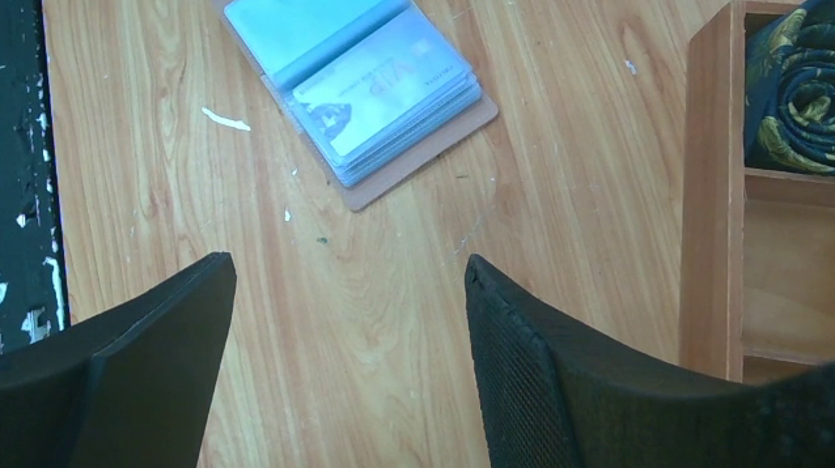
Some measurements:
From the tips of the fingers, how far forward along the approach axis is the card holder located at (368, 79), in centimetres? 17.6cm
